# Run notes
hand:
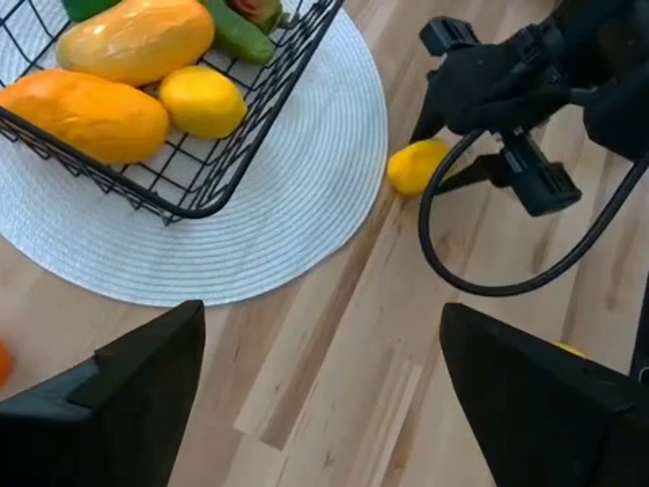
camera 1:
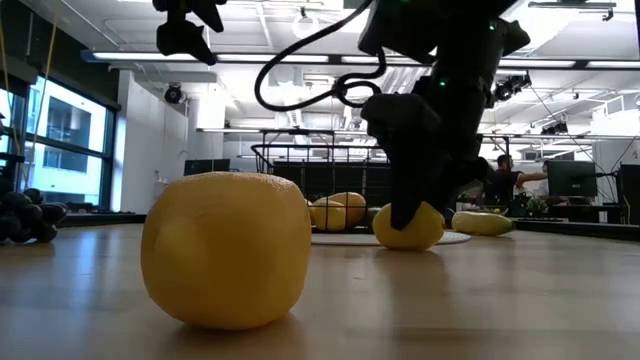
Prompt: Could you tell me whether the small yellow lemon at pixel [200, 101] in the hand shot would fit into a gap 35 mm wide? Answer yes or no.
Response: No.

